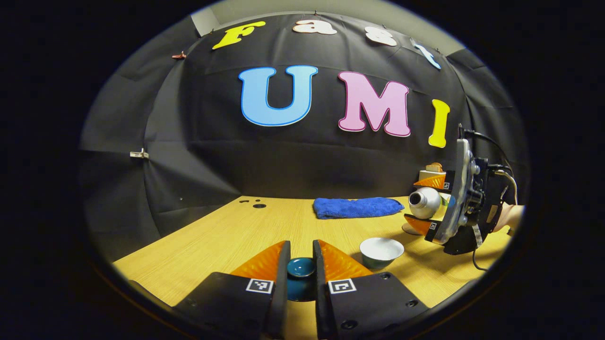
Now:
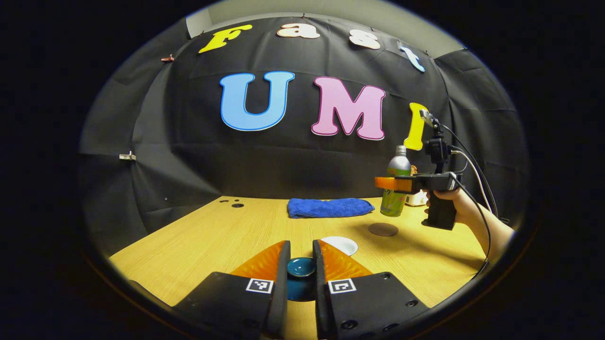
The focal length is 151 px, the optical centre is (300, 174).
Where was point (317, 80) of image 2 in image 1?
[342, 75]
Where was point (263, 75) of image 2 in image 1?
[285, 69]
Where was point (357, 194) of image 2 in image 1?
[385, 193]
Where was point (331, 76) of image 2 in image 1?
[354, 71]
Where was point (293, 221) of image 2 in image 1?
[322, 222]
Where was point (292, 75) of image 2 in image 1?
[315, 69]
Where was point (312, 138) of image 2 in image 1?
[339, 134]
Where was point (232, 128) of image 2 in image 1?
[254, 123]
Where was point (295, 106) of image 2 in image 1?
[320, 101]
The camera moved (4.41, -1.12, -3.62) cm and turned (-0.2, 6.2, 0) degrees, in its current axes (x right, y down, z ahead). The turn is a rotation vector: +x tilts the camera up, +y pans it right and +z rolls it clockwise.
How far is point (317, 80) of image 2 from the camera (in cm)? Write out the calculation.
Match in image 1: (342, 75)
Lens distortion: too large to triangulate
Depth by eye ≈ 55.5 cm
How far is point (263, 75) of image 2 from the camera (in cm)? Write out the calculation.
Match in image 1: (285, 69)
Lens distortion: too large to triangulate
Depth by eye ≈ 52.2 cm
